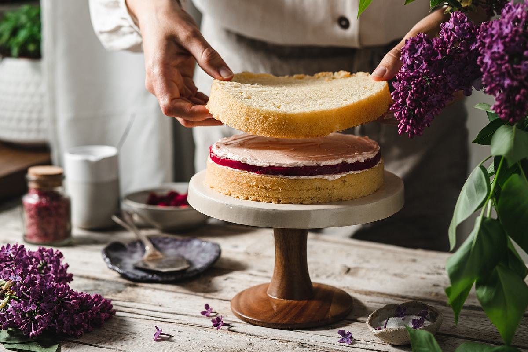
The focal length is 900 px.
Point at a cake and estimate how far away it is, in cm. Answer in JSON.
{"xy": [298, 102], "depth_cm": 91.3}
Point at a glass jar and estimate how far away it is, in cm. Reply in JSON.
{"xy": [46, 208], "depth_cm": 115.0}
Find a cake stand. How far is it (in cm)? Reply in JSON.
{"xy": [292, 250], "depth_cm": 96.5}
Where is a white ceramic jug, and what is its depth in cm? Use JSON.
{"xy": [93, 185], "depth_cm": 123.7}
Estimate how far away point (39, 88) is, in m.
1.48
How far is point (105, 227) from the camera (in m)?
1.24
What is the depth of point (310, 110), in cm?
88.2
